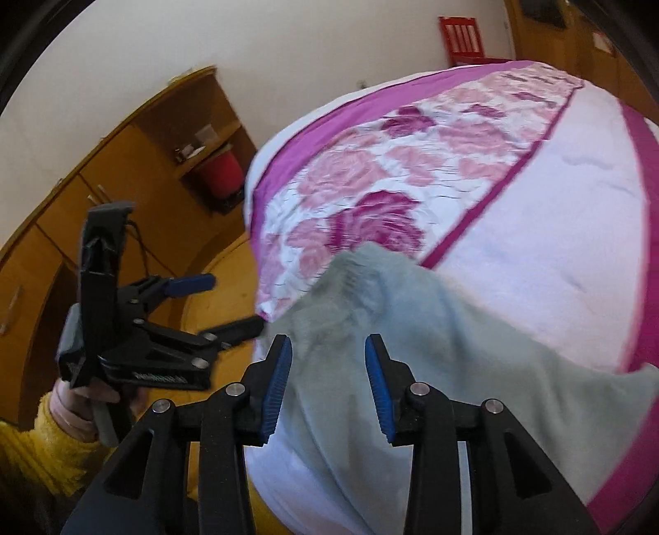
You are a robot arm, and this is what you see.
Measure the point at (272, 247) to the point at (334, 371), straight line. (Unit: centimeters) About 22.6 cm apart.
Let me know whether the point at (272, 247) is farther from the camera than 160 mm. yes
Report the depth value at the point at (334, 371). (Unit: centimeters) 17.5 cm.
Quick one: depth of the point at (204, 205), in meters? Looks like 1.103 m.
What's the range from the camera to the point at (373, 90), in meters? It's about 0.488 m away.
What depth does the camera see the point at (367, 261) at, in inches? Its depth is about 8.0 in.
